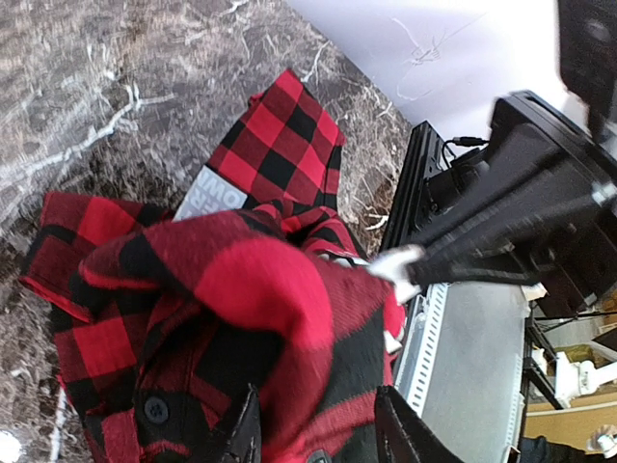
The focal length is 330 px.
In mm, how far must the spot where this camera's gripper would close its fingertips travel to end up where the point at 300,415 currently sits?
7

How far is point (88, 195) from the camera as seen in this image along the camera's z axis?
0.709ft

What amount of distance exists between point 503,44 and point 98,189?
2.195 ft

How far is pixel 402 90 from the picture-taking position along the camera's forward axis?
62.8 cm

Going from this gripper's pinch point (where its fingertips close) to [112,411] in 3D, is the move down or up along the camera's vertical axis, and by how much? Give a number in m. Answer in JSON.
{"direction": "down", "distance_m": 0.075}

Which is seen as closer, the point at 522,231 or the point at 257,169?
the point at 522,231

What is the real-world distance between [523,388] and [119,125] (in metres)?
0.913

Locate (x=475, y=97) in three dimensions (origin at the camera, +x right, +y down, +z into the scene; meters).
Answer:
(0.357, -0.273, 0.585)

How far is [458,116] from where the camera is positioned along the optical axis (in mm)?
632

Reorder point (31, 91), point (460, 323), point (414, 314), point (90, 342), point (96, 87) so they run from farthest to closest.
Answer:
point (460, 323)
point (414, 314)
point (96, 87)
point (31, 91)
point (90, 342)

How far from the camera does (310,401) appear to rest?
0.319ft

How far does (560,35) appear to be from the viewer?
3.09 inches

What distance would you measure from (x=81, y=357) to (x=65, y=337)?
19 millimetres

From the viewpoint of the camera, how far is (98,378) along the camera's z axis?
19.1cm

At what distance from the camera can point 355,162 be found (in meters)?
0.459

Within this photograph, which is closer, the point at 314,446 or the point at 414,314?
the point at 314,446

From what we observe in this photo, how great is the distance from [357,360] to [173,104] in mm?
311

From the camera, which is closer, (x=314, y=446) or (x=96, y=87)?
(x=314, y=446)

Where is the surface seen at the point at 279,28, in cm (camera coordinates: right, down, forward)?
(-3.9, -32.6, 46.8)

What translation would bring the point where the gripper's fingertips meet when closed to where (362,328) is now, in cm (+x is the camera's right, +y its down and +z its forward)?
(1.8, -2.0, 1.7)

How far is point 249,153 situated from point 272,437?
0.299 meters

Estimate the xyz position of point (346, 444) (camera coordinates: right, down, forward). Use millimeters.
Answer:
(16, 78, 103)

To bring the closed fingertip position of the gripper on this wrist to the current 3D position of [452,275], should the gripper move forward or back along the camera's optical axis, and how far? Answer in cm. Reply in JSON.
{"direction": "forward", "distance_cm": 2.7}

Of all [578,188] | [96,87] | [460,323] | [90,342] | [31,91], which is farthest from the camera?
[460,323]

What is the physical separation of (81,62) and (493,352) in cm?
78.4

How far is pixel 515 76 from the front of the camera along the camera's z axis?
1.681 feet

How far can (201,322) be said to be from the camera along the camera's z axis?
131 mm
